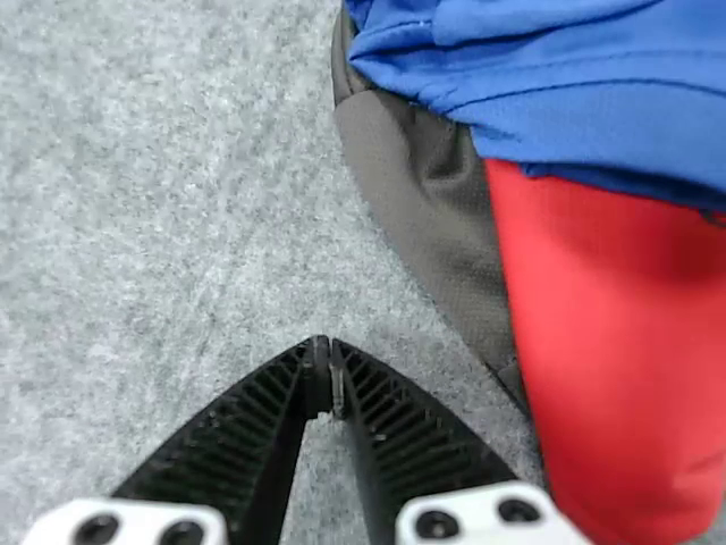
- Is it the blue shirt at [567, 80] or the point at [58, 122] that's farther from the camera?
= point at [58, 122]
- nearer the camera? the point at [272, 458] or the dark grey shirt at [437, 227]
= point at [272, 458]
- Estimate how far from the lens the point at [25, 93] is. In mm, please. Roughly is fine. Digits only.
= 160
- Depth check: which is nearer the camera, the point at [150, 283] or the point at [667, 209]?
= point at [667, 209]
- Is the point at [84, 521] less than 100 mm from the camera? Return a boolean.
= true
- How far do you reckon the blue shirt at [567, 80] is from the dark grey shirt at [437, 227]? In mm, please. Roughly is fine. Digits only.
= 48
